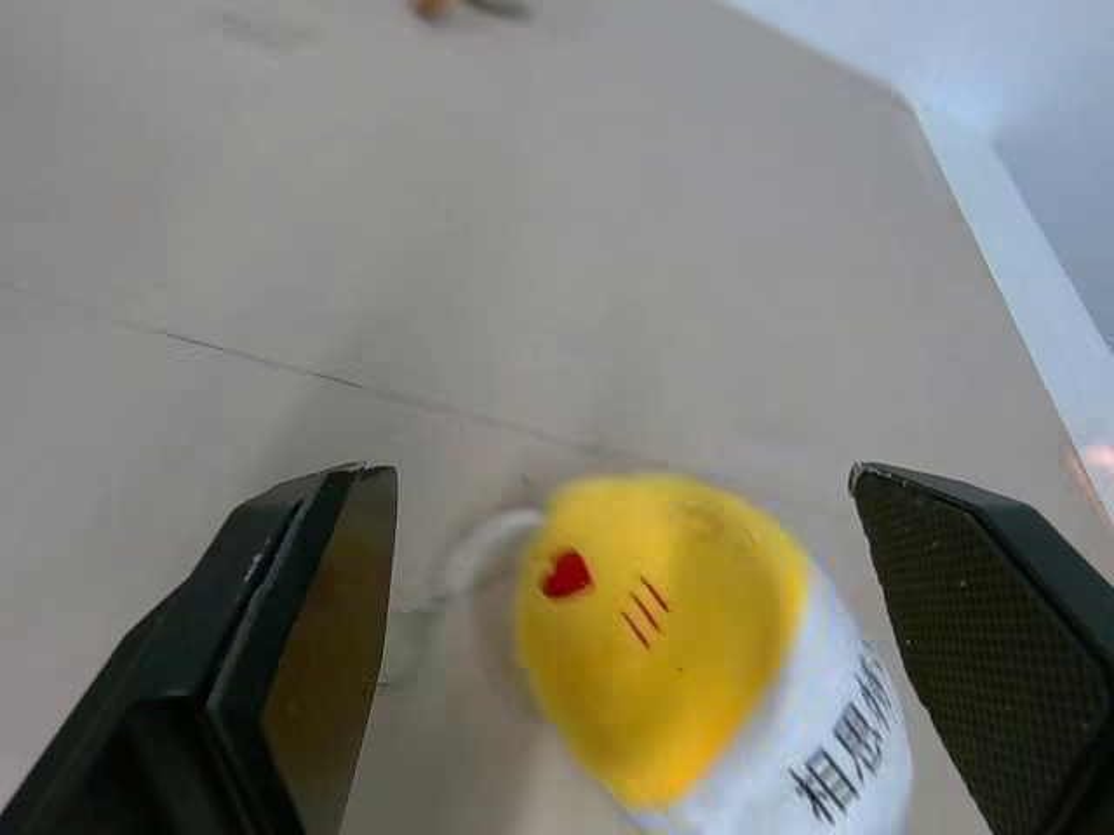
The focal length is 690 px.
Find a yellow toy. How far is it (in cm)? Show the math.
Location: (664, 590)
Endpoints: (582, 763), (711, 489)
Span in the image = √((711 - 582)² + (763 - 489)²) = 303 px
Real span ≈ 6.3 cm
Depth = focal length × real span / span in the image = 690 × 6.3 / 303 = 14.3 cm
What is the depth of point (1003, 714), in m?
0.069
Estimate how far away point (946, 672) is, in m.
0.080
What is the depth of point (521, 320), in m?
0.217
